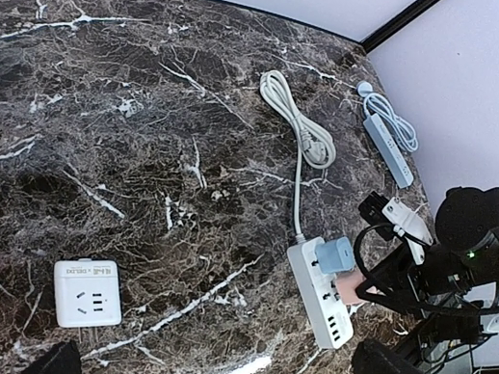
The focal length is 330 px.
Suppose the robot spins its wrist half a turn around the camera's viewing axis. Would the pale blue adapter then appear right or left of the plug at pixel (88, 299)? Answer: left
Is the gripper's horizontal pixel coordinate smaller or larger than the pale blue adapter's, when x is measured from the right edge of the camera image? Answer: larger
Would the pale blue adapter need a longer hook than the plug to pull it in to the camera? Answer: yes
